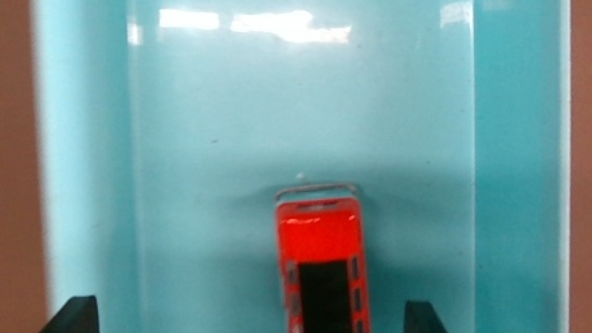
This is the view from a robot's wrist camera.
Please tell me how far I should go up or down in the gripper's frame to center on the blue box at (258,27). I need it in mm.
Moving 101 mm up aligns it.

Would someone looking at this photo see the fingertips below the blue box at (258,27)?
Yes.

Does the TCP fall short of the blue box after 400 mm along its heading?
No

